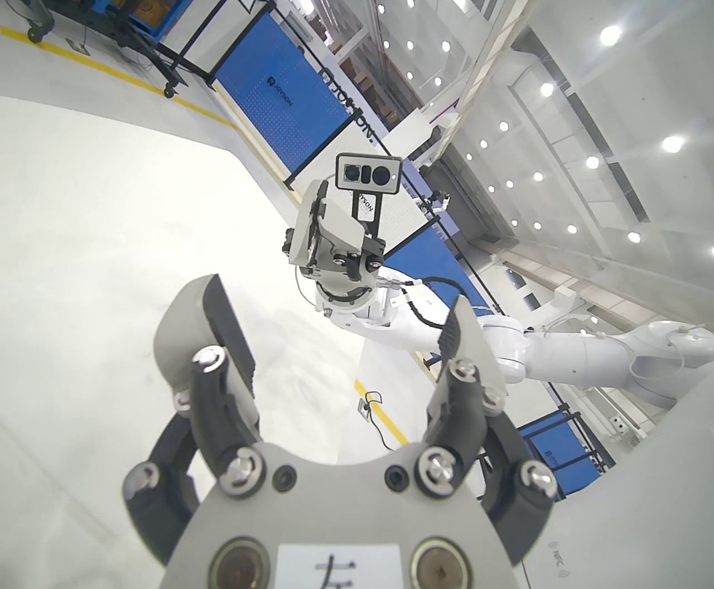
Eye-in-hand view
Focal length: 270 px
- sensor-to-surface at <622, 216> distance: 3.83 m.
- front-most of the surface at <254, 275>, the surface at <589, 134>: The surface at <254, 275>.
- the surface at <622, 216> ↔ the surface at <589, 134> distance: 1.38 m.
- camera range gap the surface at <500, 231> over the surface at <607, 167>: 2.88 m.
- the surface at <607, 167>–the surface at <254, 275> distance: 5.36 m.
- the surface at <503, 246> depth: 6.40 m.
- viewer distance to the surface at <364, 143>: 2.77 m.
